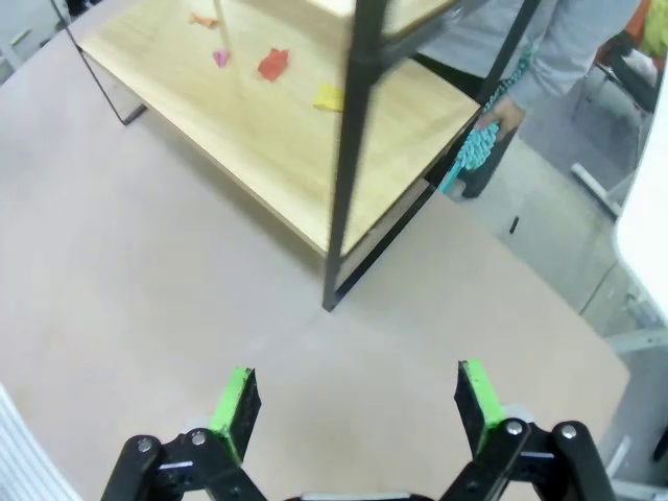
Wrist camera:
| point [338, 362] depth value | 38.5 centimetres. |
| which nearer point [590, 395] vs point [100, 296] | Point [590, 395]. |
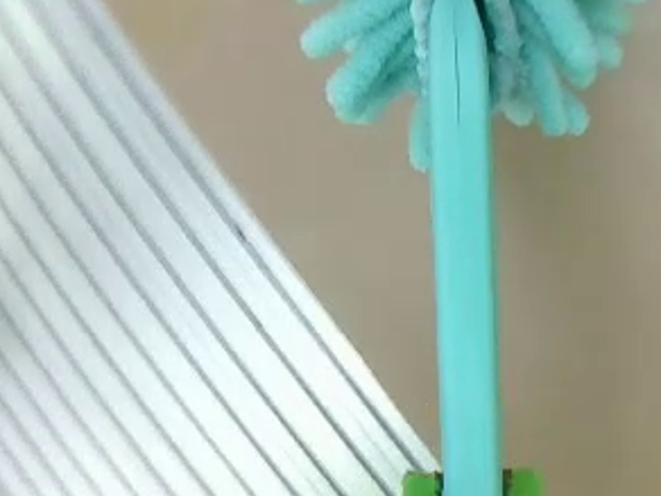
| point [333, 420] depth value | 56.2 centimetres. |
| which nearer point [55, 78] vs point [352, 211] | Point [352, 211]. |
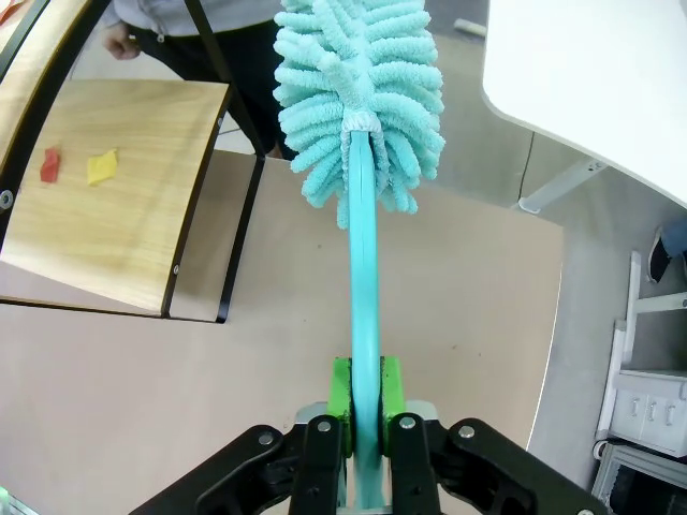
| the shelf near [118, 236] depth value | 36.7 centimetres. |
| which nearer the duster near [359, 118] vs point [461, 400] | The duster near [359, 118]. |
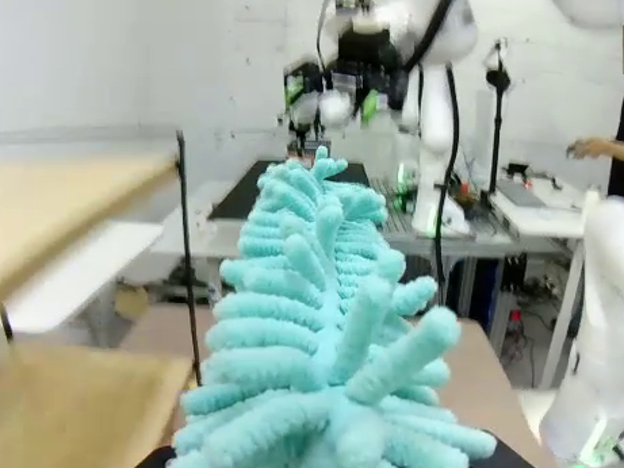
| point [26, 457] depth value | 27.6 centimetres. |
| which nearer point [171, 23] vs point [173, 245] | Point [173, 245]. |
